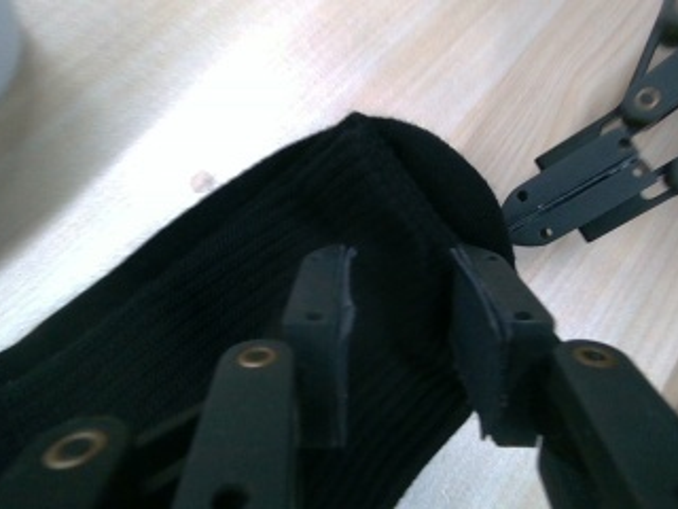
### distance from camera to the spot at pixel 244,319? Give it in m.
0.099 m from the camera.

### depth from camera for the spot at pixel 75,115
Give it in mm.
Approximately 122 mm.

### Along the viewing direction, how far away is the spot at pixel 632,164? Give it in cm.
I'd estimate 10.9 cm.

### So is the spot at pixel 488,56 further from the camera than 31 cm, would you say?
nope

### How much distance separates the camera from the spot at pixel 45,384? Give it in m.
0.089 m, roughly.

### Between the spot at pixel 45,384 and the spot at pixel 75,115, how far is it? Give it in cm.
That's roughly 7.0 cm.

